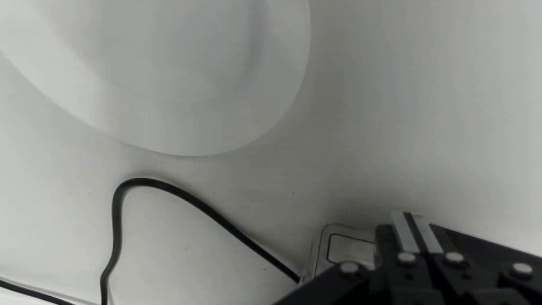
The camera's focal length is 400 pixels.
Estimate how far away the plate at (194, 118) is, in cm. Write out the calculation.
True size ≈ 18.0 cm
Edge pixels: (16, 68), (306, 68)
Size in the image = 306 − 16 = 290 px
Depth = focal length × true size / size in the image = 400 × 18.0 / 290 = 24.8 cm
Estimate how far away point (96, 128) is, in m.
0.274
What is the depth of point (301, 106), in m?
0.262
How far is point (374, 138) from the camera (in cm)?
27.3
